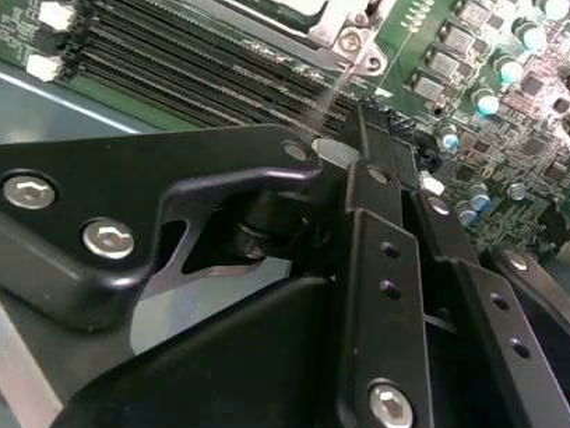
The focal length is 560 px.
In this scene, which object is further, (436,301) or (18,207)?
(436,301)

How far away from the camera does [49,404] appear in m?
0.07

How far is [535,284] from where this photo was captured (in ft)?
0.35

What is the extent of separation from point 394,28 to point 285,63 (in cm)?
4.2

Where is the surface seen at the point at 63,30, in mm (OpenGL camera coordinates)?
(-75, 63, -191)

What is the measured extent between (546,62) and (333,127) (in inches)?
3.32

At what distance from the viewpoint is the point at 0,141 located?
0.19m

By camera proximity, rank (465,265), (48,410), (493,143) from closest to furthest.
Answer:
1. (48,410)
2. (465,265)
3. (493,143)

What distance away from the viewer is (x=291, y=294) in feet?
0.28

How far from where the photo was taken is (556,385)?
3.04 inches

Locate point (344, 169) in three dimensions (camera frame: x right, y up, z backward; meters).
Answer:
(0.013, 0.010, -0.122)

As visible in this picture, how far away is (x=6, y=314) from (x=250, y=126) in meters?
0.06

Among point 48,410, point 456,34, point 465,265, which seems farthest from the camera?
point 456,34

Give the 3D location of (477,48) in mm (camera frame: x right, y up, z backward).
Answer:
(70, 61, -194)

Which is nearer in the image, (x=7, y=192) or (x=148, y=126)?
(x=7, y=192)

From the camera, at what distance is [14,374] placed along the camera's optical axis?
0.07 metres

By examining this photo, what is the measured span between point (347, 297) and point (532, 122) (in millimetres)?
166

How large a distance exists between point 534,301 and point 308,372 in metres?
0.05

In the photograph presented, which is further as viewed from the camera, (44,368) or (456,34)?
(456,34)

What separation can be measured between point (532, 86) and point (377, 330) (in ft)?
0.54

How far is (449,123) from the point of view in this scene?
8.41 inches

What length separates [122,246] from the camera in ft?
0.24

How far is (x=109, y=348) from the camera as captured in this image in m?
0.07
